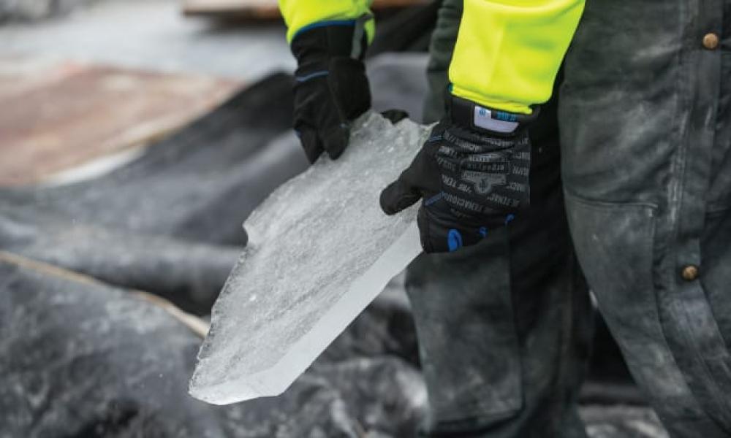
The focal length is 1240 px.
The scene depth at the point at column 431, row 327 is 5.5 ft.
Measured in 3D, the distance from the glove cuff at pixel column 487, row 117 to the black work glove at pixel column 466, row 177 is 0.2 ft.
From the viewpoint of this photo, the label tag on glove cuff at pixel column 495, row 120 is 4.2 ft away.
From the viewpoint of this photo, the glove cuff at pixel column 487, row 117 is 4.2 ft away.
Measured from the camera, the black work glove at pixel column 466, row 177 is 4.3 ft away.
Looking through the camera, the point at column 678, row 42 is about 4.3 ft away.
The depth of the point at column 491, row 271 is 5.2 ft.
Measured from the camera, the point at column 477, row 53 is 4.1 ft away.
